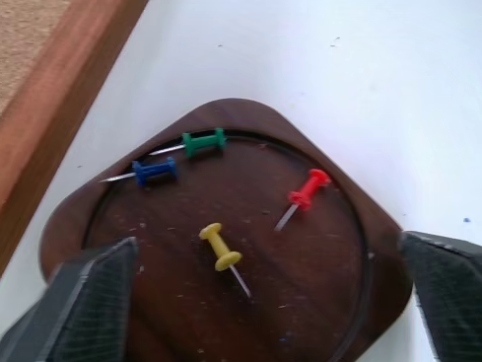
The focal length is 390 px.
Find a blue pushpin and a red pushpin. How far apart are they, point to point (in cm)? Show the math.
Blue pushpin: at (142, 172), depth ≈ 12.1 cm
Red pushpin: at (300, 198), depth ≈ 12.0 cm
Offset across the image ≈ 5.0 cm
Depth offset = 12.1 - 12.0 = 0.1 cm
Distance = √(offset across the image² + depth offset²) = √(5.0² + 0.1²) = 5.0 cm
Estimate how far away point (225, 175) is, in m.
0.128
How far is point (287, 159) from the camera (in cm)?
13.0
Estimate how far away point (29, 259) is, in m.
0.122
